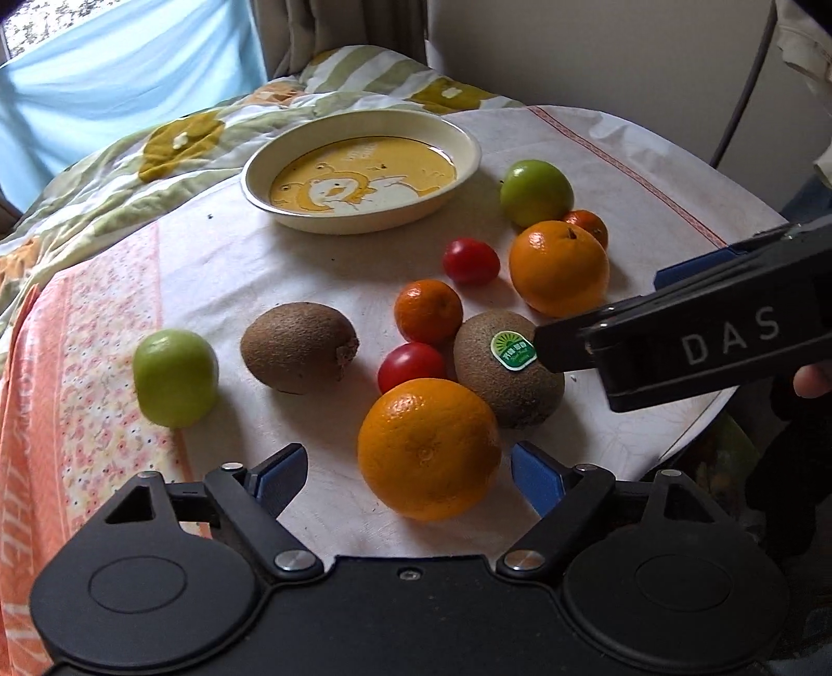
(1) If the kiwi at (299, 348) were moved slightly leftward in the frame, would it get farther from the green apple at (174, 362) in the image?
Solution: no
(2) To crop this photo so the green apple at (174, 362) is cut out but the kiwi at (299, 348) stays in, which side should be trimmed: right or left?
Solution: left
